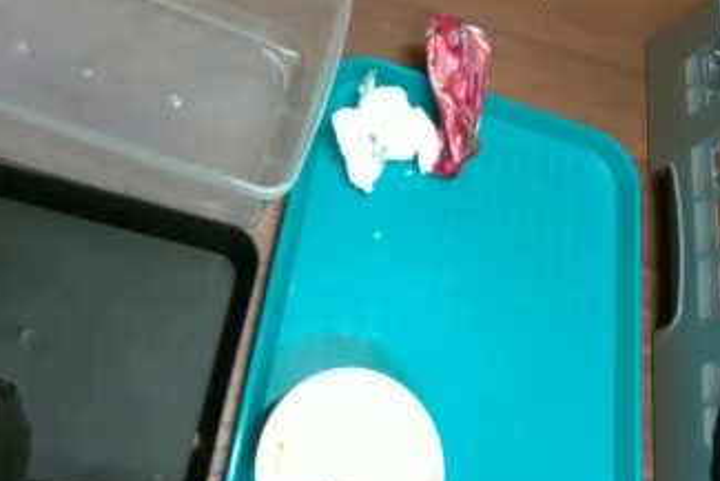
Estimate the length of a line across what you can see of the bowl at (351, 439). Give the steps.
Physical span ≈ 12.1 cm
Opposite edges: (255, 465), (444, 465)
Span in pixels = 444 - 255 = 189 px
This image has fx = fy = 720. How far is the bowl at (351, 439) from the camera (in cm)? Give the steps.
Distance = focal length × physical span / span in pixels = 720 × 12.1 / 189 = 46.1 cm
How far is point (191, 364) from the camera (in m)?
0.481
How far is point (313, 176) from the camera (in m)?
0.563
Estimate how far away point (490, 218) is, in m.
0.597
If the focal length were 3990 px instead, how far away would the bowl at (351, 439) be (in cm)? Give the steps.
Distance = focal length × physical span / span in pixels = 3990 × 12.1 / 189 = 255.4 cm
